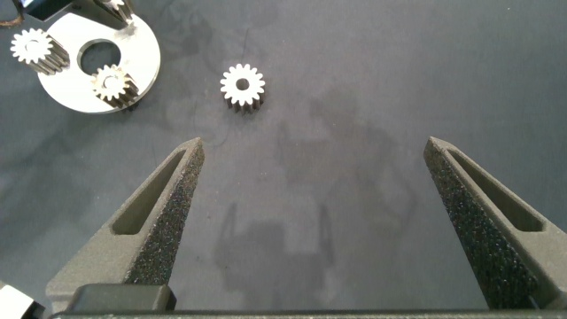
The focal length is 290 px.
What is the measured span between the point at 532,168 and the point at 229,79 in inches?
15.69

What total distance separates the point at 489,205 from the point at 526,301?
26 mm

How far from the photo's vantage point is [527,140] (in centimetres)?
37.5

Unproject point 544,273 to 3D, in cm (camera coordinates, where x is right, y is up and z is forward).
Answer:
(5.8, -2.6, 6.5)

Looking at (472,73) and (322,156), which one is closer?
(322,156)

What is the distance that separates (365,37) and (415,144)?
158 millimetres

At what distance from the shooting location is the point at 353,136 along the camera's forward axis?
0.357 m

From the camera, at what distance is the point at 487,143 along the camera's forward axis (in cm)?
37.0

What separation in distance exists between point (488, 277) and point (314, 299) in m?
0.262

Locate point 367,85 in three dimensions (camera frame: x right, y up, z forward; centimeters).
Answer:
(10.3, 9.6, 37.2)

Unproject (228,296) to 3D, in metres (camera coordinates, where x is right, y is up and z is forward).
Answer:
(-0.064, -0.147, 0.309)

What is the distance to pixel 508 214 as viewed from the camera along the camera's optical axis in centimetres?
8.5

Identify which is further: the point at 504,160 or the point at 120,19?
the point at 504,160

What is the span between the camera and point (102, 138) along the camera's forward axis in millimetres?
331

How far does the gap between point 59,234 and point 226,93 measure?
237 millimetres

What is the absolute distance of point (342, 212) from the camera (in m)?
0.337

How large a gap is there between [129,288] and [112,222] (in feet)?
0.080

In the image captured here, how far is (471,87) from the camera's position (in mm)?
384

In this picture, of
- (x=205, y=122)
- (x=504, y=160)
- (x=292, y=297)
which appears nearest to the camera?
(x=292, y=297)

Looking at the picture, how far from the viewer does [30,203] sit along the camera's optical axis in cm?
31.1

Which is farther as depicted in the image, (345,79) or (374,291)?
(345,79)

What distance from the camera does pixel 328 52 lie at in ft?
1.236

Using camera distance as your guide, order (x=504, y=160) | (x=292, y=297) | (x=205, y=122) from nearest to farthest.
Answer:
(x=292, y=297) < (x=205, y=122) < (x=504, y=160)
